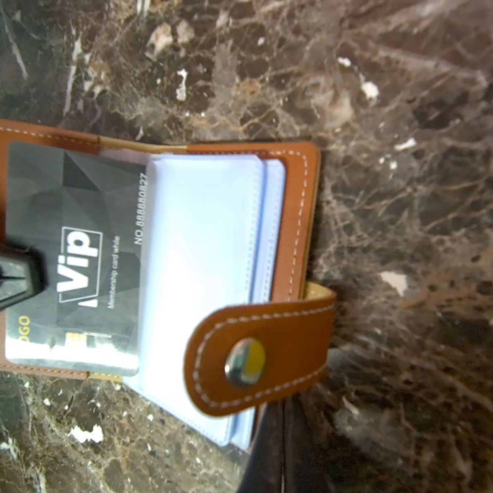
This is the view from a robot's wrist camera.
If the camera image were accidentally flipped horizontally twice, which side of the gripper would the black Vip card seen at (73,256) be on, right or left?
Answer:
left
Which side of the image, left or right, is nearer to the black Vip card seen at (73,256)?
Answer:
left
